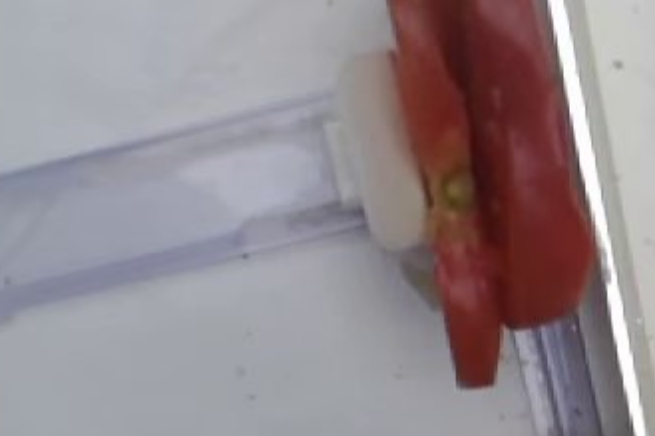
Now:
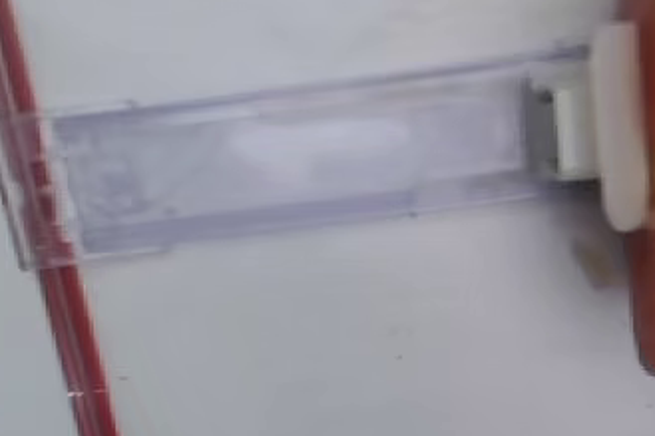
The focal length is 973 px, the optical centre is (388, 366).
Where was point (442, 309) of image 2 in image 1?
[285, 346]
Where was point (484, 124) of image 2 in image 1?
[297, 163]
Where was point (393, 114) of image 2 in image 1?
[207, 163]
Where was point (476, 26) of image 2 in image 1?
[274, 71]
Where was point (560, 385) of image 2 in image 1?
[410, 407]
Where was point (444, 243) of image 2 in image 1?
[277, 282]
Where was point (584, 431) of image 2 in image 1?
out of view
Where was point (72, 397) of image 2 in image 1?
out of view
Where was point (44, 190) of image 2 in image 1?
out of view
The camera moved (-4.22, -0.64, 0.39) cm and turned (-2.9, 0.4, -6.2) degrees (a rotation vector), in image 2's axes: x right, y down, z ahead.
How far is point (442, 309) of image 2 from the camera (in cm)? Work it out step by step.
Same point in image 1: (285, 346)
Lens distortion: small
Without the rotation = (285, 346) rotated by (2.9, -0.4, 6.2) degrees = (283, 285)
Parallax in x = 283 - 442 = -159 px
Pixels from centre = 283 - 388 = -105 px
Depth = (focal length * move right - pixels from centre * move ahead) / parallax = (973 * (-4.22) - (-105) * 0.39) / (-159) = (-4106.06 - (-40.95)) / (-159) = -4065.11 / (-159) = 25.6 cm
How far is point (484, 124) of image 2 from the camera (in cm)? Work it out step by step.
Same point in image 1: (297, 163)
Lens distortion: small
Without the rotation = (297, 163) rotated by (2.9, -0.4, 6.2) degrees = (314, 102)
Parallax in x = 314 - 484 = -170 px
Pixels from centre = 314 - 388 = -74 px
Depth = (focal length * move right - pixels from centre * move ahead) / parallax = (973 * (-4.22) - (-74) * 0.39) / (-170) = (-4106.06 - (-28.86)) / (-170) = -4077.2 / (-170) = 24.0 cm
